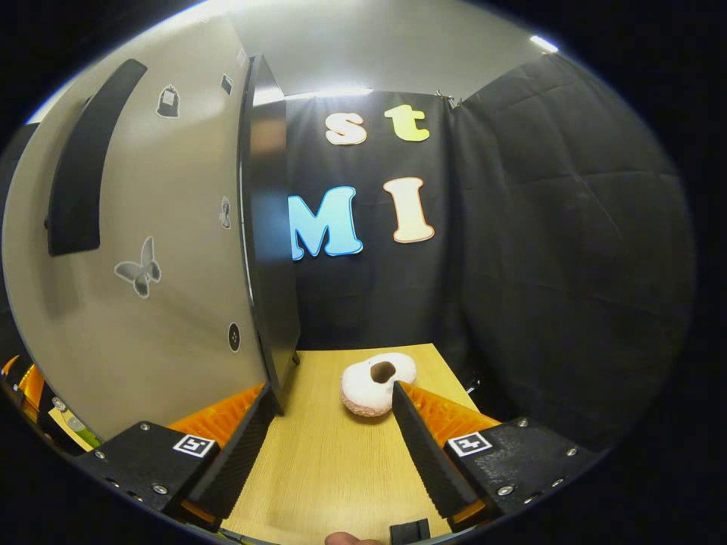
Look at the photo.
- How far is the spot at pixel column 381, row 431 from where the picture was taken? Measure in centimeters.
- Maybe 38.4 centimeters.
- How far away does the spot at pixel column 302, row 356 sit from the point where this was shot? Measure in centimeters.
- Maybe 72.7 centimeters.
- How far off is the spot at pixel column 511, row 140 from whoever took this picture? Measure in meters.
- Roughly 0.635 meters.
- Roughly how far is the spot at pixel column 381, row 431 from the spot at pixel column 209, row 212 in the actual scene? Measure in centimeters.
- Roughly 52.1 centimeters in a straight line.
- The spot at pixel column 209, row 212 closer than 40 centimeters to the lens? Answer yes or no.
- yes
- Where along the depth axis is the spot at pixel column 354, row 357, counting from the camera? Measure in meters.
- Close to 0.716 meters.
